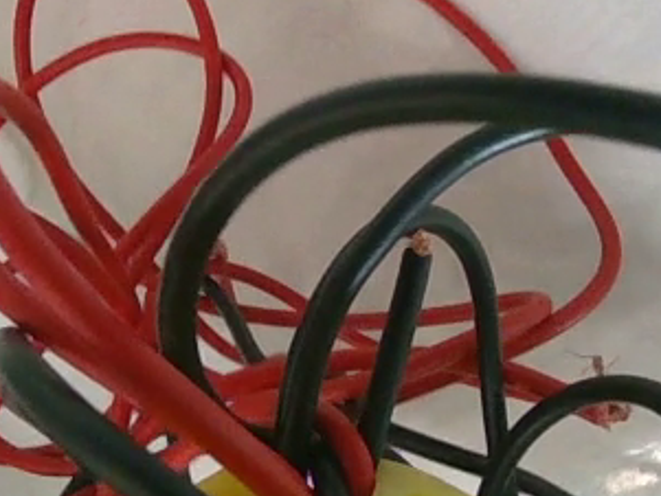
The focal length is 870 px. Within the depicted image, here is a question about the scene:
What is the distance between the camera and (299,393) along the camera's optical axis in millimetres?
86

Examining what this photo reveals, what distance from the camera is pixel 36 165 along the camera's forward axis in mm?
259

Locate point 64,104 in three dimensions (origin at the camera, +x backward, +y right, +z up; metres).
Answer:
(-0.247, -0.077, 0.042)

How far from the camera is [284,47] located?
0.630 feet

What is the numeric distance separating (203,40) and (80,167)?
7.4 cm

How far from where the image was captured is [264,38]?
19.4 cm

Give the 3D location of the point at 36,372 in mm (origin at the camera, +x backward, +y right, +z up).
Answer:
(-64, -22, -9)

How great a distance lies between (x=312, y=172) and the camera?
20.1 centimetres

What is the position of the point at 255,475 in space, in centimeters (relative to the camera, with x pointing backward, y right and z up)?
(-7.5, -0.6, -1.9)

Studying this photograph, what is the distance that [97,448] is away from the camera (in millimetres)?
61

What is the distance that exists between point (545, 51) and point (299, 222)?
77 millimetres

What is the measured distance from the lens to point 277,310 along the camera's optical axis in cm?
22.5

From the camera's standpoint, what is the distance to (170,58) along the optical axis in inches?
8.47

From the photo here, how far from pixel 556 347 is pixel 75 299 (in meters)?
0.13

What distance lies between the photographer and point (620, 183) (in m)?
0.16
